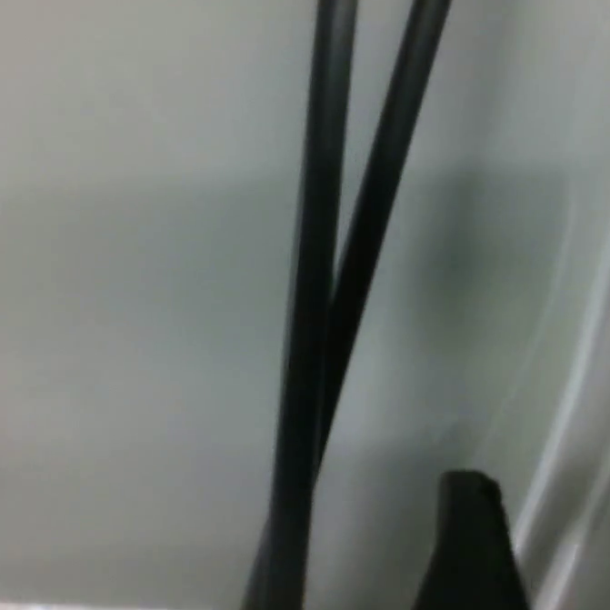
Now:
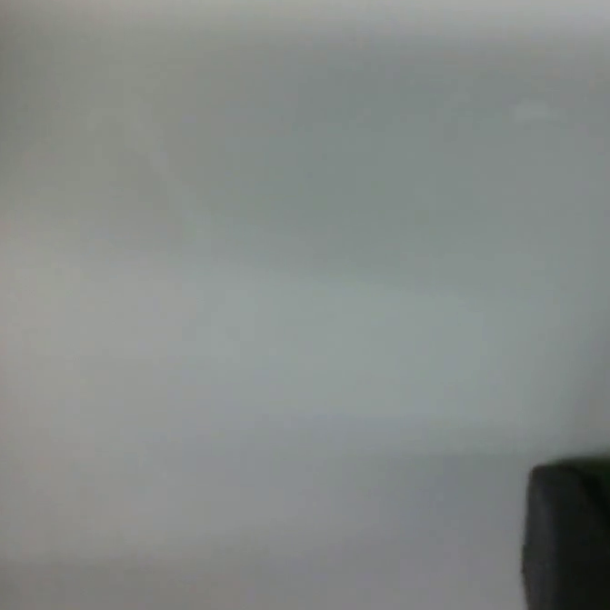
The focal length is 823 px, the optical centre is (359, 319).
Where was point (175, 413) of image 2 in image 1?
out of view
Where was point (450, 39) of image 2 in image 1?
out of view
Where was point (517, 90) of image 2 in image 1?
out of view
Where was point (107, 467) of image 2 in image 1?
out of view
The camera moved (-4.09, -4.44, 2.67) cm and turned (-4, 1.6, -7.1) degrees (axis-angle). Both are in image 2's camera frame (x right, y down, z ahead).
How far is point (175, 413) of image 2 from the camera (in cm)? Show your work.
In image 1: out of view, so can't triangulate
Depth: about 11.7 cm
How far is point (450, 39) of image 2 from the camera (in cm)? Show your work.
In image 1: out of view, so can't triangulate
Depth: about 9.4 cm
